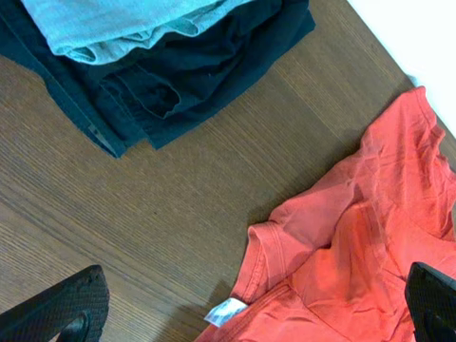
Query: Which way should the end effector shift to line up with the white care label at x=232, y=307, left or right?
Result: Left
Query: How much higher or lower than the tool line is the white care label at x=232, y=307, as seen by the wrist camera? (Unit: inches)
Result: 7.7 inches down
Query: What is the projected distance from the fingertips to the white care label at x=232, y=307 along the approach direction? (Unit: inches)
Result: About 6.1 inches
